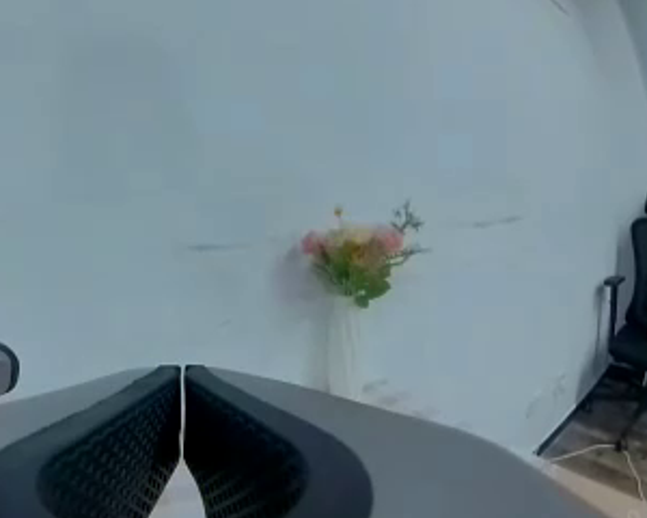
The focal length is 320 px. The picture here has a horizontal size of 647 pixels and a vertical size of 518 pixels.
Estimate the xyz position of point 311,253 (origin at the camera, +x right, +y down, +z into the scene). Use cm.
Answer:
(-2.0, -0.9, 57.4)

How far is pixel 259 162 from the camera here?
1.776 feet

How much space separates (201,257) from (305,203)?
0.700 feet

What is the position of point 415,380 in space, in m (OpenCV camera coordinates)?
(0.225, 0.286, 0.815)

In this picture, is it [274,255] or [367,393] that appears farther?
[367,393]

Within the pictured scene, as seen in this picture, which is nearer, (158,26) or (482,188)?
(158,26)

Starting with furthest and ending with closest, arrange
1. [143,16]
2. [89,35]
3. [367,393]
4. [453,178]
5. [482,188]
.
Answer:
[482,188], [453,178], [367,393], [143,16], [89,35]

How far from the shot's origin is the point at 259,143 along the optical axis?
21.19 inches

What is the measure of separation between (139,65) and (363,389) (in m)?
0.740

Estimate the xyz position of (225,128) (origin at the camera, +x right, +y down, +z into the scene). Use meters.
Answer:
(-0.154, -0.218, 0.500)

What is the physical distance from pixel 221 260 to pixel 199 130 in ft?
0.721

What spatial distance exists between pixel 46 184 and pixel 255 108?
0.377 meters

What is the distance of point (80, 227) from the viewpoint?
0.386 meters

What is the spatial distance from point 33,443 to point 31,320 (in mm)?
483

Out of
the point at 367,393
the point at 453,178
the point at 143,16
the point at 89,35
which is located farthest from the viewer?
the point at 453,178

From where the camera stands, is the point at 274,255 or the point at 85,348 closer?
the point at 85,348

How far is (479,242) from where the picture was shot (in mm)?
918

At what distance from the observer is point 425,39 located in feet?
2.563

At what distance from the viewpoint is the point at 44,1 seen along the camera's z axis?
0.293 m

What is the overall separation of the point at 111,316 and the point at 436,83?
900 millimetres

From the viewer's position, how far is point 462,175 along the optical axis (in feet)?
2.824

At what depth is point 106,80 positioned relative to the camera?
379 mm

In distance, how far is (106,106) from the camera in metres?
0.385
